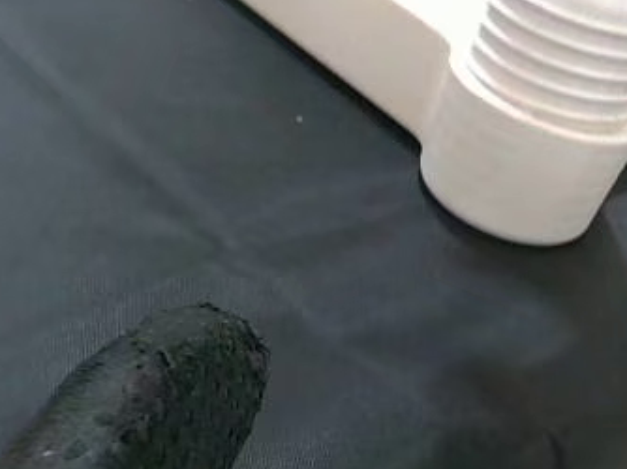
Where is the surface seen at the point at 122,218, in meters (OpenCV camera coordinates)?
(-0.042, -0.004, 0.180)

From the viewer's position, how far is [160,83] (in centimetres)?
23.5

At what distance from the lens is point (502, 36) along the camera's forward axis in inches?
7.20

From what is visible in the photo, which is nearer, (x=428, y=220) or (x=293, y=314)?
(x=293, y=314)

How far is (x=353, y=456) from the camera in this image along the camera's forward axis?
0.449 feet

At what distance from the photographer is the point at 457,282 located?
0.606ft

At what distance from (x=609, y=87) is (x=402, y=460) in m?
0.104

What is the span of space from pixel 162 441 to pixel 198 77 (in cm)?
18.4

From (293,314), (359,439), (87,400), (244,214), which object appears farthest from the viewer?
(244,214)

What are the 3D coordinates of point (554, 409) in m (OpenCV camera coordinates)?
(0.054, 0.039, 0.162)

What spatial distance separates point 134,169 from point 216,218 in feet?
0.084

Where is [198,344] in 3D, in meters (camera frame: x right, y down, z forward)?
(-0.013, 0.012, 0.088)

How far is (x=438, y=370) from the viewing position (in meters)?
0.159

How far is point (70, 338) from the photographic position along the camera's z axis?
14.8cm

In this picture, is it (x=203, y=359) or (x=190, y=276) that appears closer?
(x=203, y=359)

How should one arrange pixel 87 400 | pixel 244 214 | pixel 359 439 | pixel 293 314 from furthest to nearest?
pixel 244 214, pixel 293 314, pixel 359 439, pixel 87 400

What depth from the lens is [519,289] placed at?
0.187 meters

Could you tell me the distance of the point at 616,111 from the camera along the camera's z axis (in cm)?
18.5

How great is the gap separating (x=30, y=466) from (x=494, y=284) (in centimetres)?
14.0

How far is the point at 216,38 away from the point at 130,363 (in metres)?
0.207

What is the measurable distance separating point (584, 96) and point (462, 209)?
46 mm

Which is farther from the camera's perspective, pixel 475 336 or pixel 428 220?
pixel 428 220

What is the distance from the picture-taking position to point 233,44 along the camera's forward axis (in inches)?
10.58
